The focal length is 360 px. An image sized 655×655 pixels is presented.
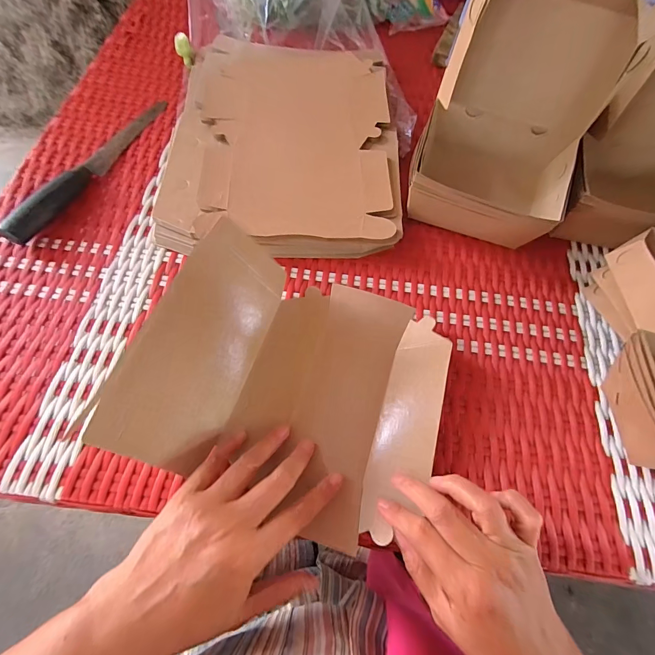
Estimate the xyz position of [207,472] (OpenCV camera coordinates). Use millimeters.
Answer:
(-85, 102, 254)

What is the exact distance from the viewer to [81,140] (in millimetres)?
432

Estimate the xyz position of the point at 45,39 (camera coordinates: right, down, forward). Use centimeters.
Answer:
(-90.5, -92.2, 115.7)

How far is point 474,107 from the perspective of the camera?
0.348 m

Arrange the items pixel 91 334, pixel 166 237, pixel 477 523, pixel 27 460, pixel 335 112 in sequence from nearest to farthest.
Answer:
pixel 477 523 < pixel 27 460 < pixel 91 334 < pixel 166 237 < pixel 335 112

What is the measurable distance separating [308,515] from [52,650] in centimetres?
15.5

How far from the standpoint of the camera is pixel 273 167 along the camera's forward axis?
0.394 meters

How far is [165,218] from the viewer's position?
36.1 cm

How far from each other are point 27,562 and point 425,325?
1.133 m

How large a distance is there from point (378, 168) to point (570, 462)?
336mm

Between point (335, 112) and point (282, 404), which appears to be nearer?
point (282, 404)

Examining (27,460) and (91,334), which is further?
(91,334)

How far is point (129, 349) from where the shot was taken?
251 mm

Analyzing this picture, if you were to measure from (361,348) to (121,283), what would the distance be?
0.795 ft

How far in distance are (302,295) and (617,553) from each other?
12.85 inches

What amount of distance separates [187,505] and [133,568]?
0.142 ft

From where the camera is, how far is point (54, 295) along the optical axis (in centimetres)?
34.3

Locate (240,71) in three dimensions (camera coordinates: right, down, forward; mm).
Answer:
(-111, -328, 462)

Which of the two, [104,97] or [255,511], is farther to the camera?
[104,97]

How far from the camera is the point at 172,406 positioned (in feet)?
0.887

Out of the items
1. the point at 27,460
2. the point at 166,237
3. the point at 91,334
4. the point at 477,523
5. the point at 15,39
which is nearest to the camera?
the point at 477,523

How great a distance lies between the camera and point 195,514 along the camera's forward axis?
233 millimetres

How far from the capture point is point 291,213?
37.3 cm
